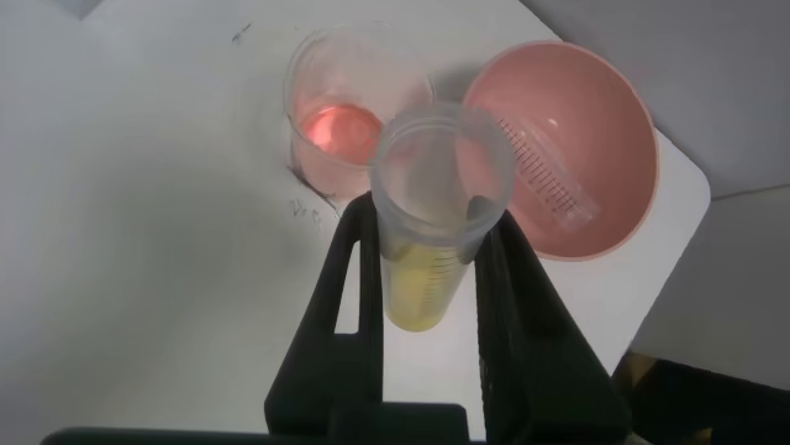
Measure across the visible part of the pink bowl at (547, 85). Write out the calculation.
Real span ≈ 14.7 cm
Opposite edges: (529, 43), (615, 247)
Span in the image = sqrt((615 - 529)^2 + (247 - 43)^2) = 221 px
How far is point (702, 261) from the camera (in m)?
0.48
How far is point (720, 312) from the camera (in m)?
0.54
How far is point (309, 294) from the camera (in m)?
0.29
